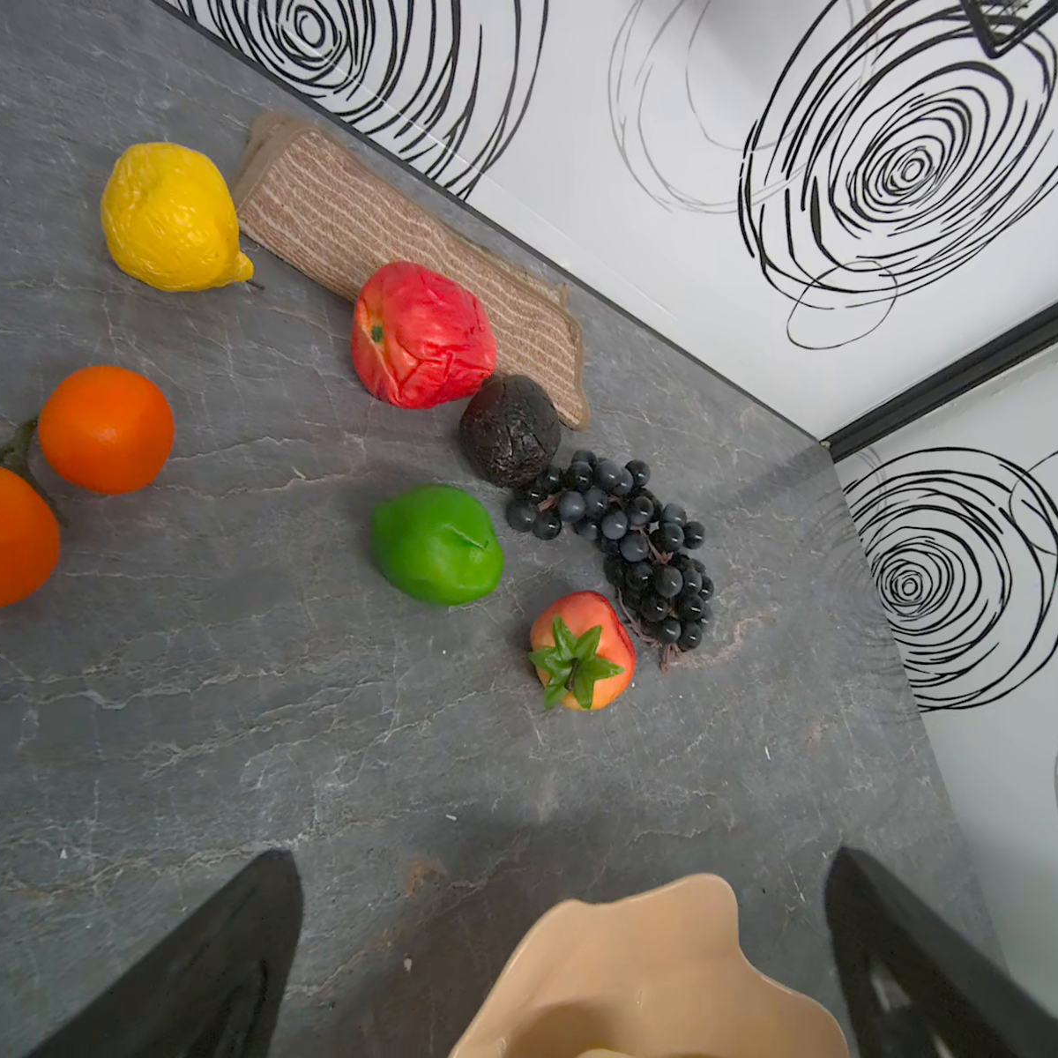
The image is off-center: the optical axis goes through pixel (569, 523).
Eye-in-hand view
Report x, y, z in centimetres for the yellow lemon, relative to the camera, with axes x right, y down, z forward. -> (-16.2, -12.4, 24.1)
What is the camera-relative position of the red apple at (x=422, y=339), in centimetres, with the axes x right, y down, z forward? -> (-7.1, -9.2, 29.3)
